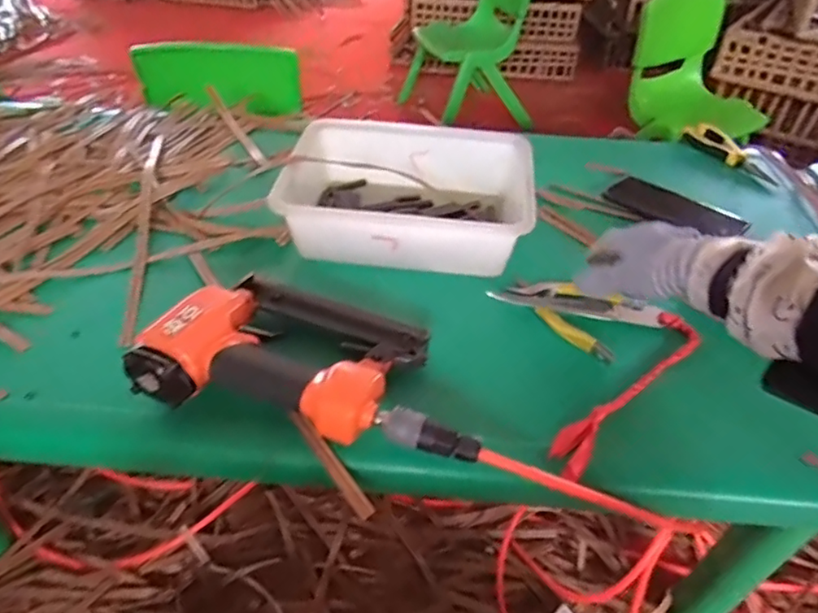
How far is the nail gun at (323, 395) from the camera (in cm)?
51.3
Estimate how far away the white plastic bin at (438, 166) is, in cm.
69.0
